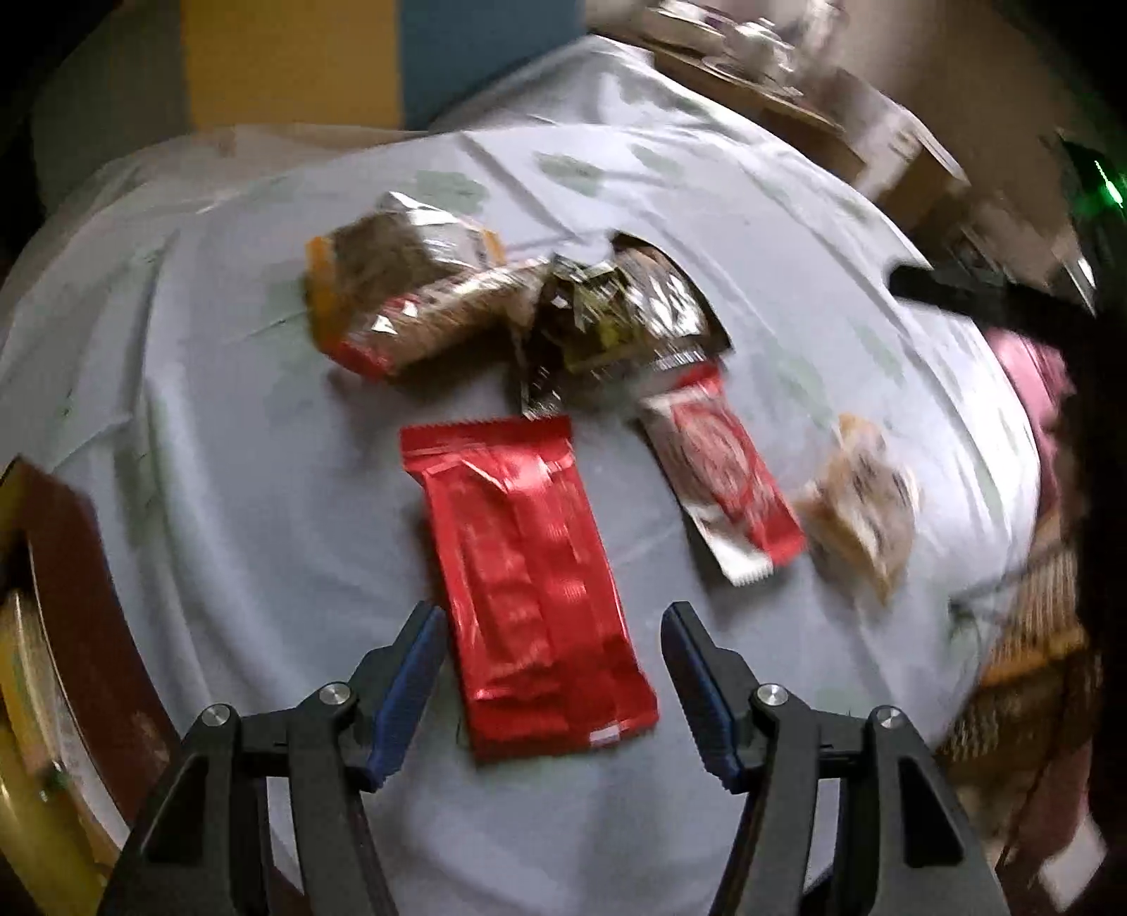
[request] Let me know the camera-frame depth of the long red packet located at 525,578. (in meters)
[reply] ~0.127m
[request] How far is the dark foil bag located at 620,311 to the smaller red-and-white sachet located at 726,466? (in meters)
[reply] ~0.072m
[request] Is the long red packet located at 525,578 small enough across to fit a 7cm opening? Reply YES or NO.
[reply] YES
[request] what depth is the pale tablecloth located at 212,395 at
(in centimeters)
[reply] ~14.3cm
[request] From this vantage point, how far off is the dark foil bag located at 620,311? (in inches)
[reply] ~6.1in
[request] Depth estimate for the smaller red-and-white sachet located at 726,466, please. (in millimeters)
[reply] ~159mm
